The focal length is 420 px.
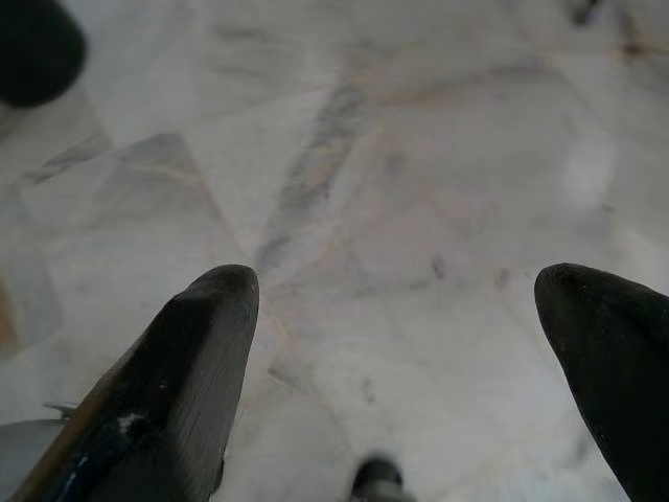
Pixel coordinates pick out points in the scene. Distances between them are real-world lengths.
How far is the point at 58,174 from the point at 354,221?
602mm

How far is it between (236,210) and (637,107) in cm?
81.9

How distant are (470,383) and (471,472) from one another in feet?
0.40

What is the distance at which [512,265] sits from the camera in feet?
2.32

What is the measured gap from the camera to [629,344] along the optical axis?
0.07 metres

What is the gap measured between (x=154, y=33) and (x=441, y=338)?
2.691 feet

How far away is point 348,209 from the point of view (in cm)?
74.4

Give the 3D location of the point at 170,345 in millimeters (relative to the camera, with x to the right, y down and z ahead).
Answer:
(-23, 15, 63)

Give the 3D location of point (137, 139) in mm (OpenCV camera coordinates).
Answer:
(-375, -207, 835)

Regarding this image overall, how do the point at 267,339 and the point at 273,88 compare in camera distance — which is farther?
the point at 273,88

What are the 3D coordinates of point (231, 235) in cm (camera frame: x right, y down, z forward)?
(-17.2, -1.6, 75.4)

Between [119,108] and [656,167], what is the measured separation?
3.530 ft

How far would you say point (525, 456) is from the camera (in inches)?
23.72

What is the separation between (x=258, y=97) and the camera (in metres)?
0.83

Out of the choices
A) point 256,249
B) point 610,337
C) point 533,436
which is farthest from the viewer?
point 256,249

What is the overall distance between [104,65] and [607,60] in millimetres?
1033

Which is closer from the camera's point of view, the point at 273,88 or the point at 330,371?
the point at 330,371

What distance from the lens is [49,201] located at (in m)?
0.84

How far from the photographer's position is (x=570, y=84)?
33.27 inches

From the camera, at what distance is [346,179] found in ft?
2.51

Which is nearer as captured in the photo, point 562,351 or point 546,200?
point 562,351

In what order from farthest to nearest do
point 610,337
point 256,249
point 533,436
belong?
point 256,249
point 533,436
point 610,337

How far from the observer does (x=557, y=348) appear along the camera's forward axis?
0.313 feet
